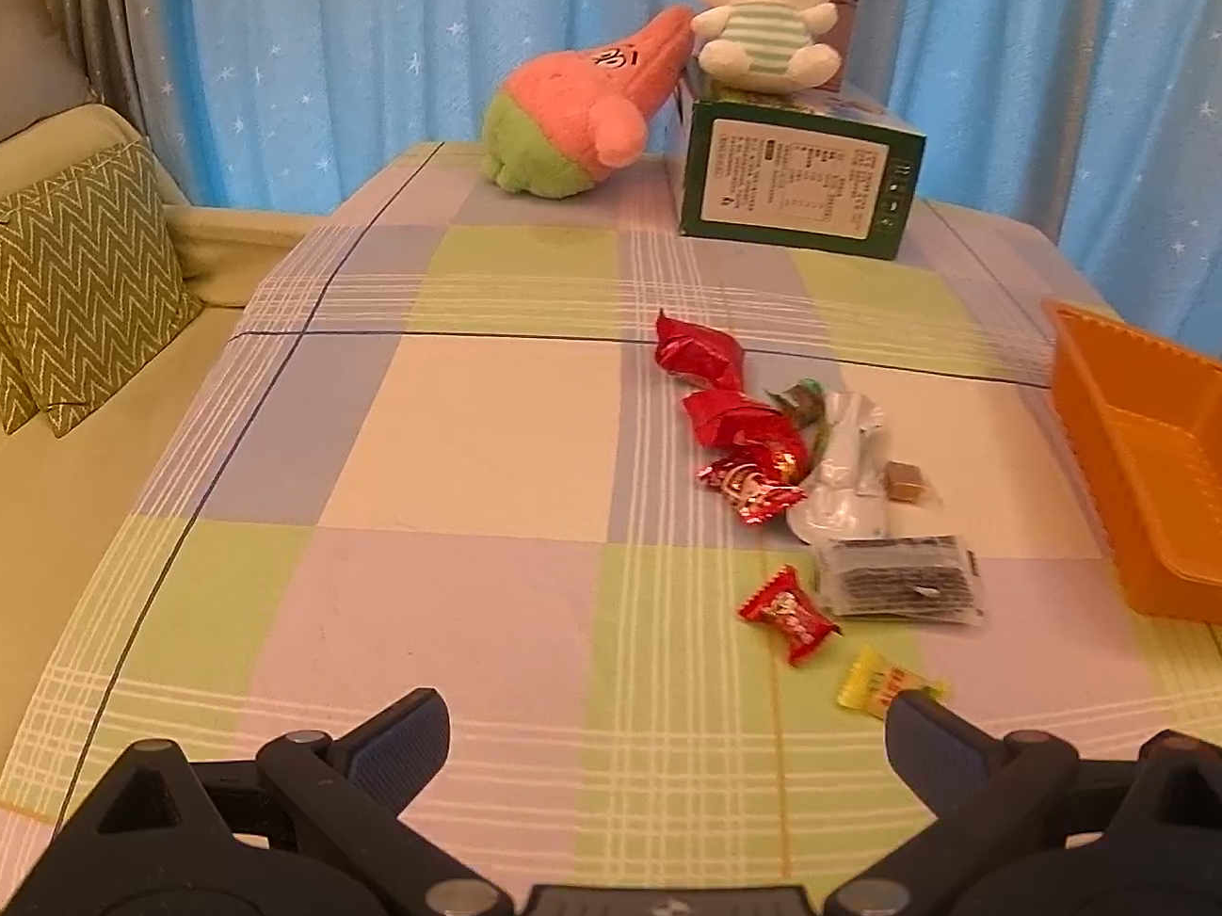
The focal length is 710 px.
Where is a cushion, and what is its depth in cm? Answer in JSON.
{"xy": [99, 328], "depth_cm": 80.2}
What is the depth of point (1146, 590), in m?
0.32
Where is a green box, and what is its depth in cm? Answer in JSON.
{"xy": [810, 170], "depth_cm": 53.2}
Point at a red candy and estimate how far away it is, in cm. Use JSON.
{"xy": [779, 603], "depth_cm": 29.9}
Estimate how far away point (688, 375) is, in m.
0.43
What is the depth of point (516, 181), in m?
0.59
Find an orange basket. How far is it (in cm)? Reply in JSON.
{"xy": [1217, 527], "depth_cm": 40.1}
